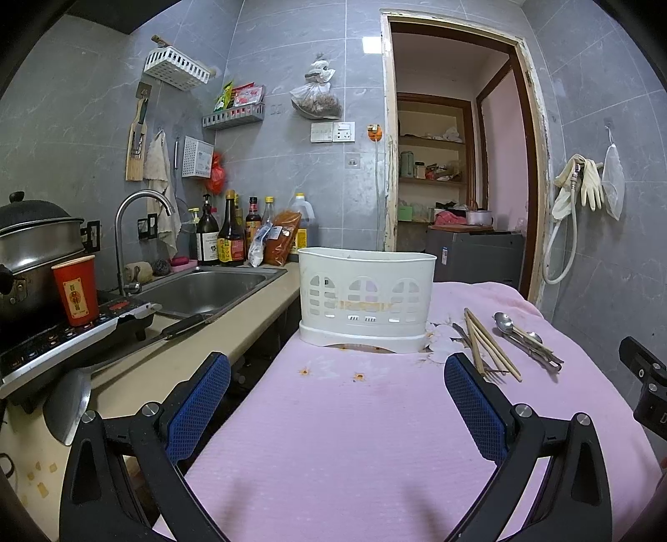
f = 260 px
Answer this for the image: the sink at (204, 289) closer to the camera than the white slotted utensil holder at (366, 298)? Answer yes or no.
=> No.
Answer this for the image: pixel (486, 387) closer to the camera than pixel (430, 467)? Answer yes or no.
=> Yes.
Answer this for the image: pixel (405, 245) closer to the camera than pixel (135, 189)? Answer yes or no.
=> No.
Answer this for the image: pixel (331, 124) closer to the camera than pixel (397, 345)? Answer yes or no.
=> No.
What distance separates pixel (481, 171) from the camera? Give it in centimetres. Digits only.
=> 178.4
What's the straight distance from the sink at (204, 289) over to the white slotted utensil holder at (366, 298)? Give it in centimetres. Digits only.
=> 67.2
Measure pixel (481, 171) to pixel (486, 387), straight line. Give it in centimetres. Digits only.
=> 230.8
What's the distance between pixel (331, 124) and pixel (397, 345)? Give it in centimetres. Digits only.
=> 88.3
